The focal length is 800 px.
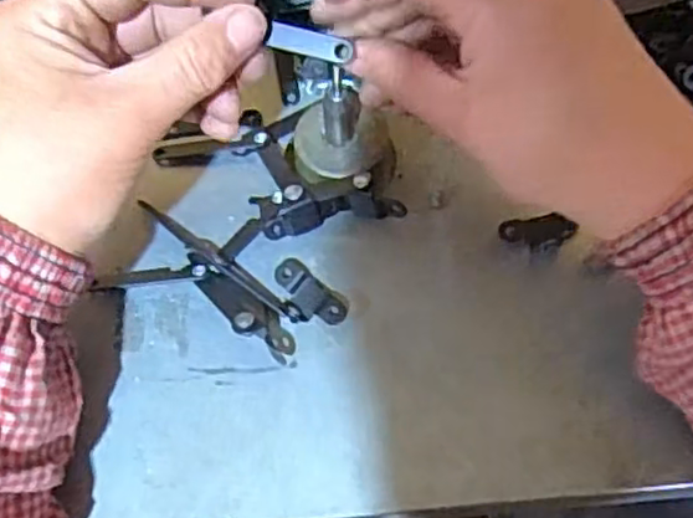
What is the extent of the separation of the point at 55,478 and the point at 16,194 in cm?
9.5

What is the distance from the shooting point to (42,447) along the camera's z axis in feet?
0.869

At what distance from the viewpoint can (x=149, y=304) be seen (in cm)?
32.5

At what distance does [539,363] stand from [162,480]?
151 millimetres

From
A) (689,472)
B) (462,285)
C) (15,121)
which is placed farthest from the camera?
(462,285)

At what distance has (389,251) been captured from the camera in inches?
13.25

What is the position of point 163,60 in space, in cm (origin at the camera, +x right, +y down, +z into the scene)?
(-5.9, -6.3, 25.6)

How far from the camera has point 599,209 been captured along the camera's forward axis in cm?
25.6

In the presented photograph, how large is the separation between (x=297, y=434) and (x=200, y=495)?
0.042 m

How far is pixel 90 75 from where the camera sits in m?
0.255

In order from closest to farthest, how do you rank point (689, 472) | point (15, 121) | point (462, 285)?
1. point (15, 121)
2. point (689, 472)
3. point (462, 285)

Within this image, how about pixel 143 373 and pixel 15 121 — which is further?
pixel 143 373

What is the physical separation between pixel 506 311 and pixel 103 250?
0.549 feet

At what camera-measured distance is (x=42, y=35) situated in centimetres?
25.4

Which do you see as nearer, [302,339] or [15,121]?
[15,121]

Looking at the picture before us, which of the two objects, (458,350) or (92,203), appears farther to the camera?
(458,350)

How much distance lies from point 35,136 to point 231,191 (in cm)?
11.4

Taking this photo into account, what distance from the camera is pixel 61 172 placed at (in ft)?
0.812

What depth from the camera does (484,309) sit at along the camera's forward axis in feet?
1.060

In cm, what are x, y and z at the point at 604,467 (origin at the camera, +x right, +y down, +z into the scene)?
(9.5, 7.7, 29.6)

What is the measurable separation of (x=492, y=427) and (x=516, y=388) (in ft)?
0.060

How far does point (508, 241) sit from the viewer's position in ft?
1.092

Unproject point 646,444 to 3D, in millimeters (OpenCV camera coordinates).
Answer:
(112, 69, 298)
